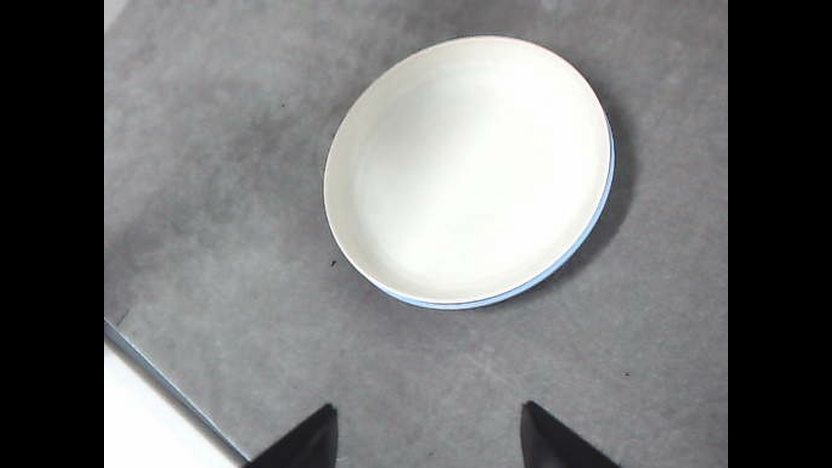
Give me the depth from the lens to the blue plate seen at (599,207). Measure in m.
0.342

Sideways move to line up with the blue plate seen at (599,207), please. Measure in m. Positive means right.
0.107

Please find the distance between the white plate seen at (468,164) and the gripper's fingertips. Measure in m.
0.312

